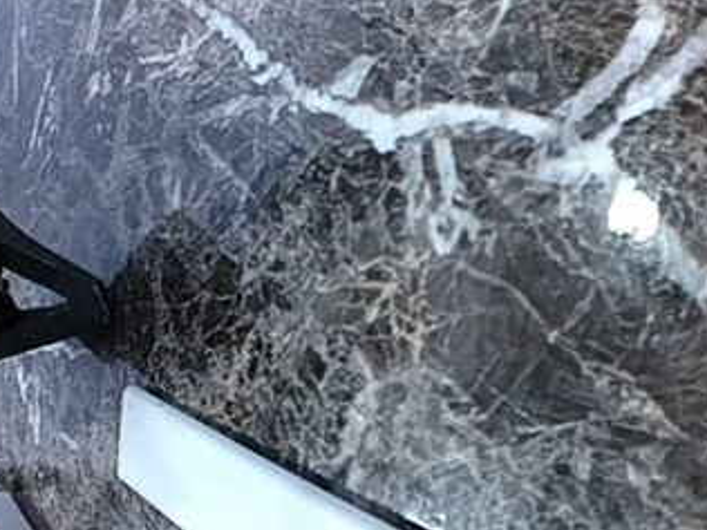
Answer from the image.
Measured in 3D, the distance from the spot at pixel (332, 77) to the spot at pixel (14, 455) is 249 mm.
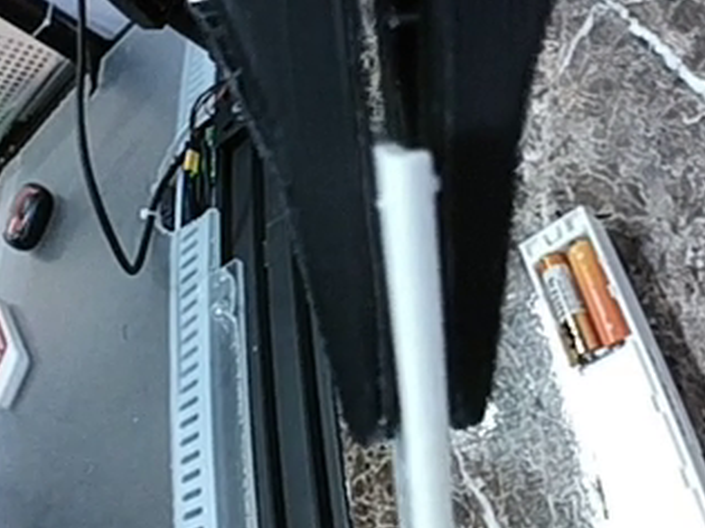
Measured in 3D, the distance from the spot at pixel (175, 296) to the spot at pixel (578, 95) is 283 mm.
